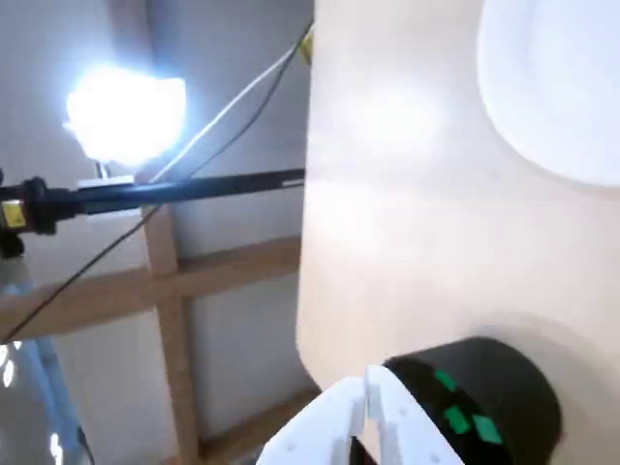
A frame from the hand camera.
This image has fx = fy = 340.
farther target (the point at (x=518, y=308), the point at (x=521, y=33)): the point at (x=518, y=308)
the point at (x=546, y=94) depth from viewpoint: 19.1 centimeters
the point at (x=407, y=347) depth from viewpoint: 31.5 centimeters
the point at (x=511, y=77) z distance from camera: 20.3 centimeters
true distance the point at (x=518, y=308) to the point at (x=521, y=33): 17.0 centimeters
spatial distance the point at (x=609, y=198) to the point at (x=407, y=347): 19.0 centimeters
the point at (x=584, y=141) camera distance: 17.7 centimeters
